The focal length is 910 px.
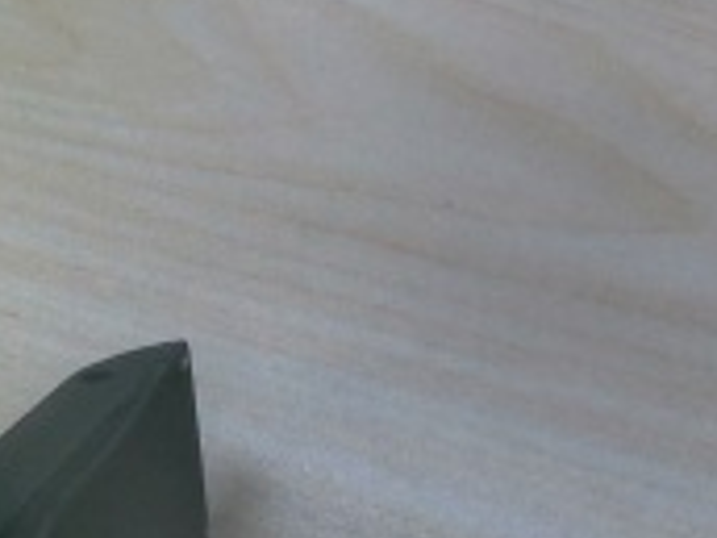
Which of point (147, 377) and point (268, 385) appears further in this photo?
point (268, 385)

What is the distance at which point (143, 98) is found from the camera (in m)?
0.139

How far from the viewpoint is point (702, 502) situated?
97 mm

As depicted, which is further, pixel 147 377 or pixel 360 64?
pixel 360 64

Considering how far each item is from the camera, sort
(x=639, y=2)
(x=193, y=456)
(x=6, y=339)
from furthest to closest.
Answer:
(x=639, y=2) → (x=6, y=339) → (x=193, y=456)

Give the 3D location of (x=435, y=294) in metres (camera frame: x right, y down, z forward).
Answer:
(0.010, 0.003, 0.115)

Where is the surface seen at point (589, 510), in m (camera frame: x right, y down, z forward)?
(0.026, 0.027, 0.098)

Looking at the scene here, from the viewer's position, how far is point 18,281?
0.405ft

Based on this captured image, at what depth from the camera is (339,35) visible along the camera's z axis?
0.464 feet

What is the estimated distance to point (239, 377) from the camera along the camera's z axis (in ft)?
0.368

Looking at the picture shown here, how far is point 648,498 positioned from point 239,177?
0.227 ft

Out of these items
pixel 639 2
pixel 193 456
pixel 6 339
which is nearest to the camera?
pixel 193 456

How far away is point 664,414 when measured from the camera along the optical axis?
0.103 metres

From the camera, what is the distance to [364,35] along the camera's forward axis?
141 millimetres

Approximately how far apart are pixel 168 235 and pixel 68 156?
2.1 cm

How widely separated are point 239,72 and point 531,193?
48mm

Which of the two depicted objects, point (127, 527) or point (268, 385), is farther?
point (268, 385)

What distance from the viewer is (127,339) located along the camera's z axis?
117 mm

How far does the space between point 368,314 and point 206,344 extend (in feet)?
0.067

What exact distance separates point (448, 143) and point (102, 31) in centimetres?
5.8

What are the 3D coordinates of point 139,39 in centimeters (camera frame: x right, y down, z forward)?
(-3.2, -3.4, 14.5)

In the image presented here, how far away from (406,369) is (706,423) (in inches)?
1.43

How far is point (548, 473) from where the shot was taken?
0.331 ft
